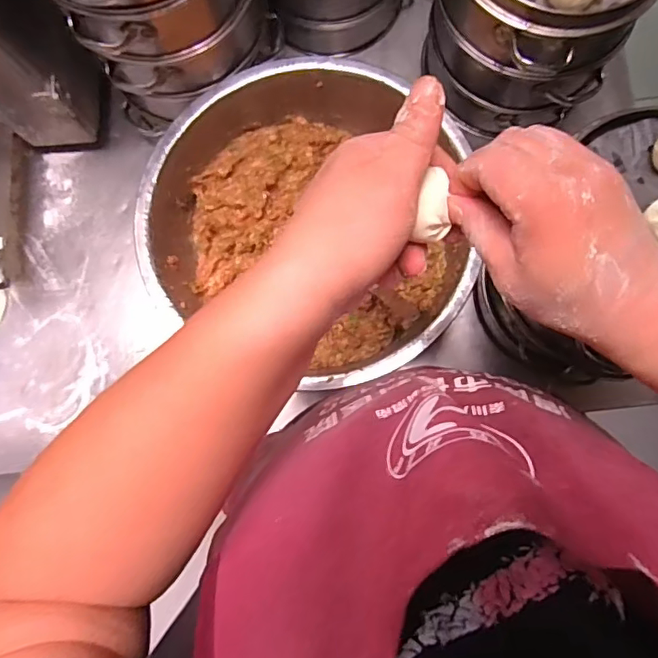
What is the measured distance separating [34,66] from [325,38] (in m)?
0.339

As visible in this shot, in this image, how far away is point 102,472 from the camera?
0.260 m

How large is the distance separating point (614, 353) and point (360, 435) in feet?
0.494

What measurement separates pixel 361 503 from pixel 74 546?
0.434 feet

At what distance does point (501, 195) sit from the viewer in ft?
0.787

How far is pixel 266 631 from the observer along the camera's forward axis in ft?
0.667

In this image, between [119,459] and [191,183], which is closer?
[119,459]

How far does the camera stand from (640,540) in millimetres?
219

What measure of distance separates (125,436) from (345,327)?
0.342m

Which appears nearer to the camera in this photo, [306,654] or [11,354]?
[306,654]

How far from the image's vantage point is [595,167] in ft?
0.764

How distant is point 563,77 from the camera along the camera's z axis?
1.569ft

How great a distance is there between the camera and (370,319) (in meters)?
0.580

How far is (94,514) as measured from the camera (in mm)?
258

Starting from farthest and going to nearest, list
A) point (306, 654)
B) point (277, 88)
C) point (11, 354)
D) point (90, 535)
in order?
point (11, 354), point (277, 88), point (90, 535), point (306, 654)

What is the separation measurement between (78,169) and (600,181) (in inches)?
25.81

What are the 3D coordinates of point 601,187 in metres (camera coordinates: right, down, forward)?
(0.122, -0.063, 0.228)

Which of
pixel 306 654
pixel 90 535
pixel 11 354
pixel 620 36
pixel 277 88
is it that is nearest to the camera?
pixel 306 654

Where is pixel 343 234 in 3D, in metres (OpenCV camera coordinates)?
(0.007, -0.045, 0.246)

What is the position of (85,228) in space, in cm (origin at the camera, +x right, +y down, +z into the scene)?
(-30.2, -12.7, 68.3)

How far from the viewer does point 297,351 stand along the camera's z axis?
0.858 ft

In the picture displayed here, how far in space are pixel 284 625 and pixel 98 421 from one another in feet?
0.435

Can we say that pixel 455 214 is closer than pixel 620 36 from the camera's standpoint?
Yes
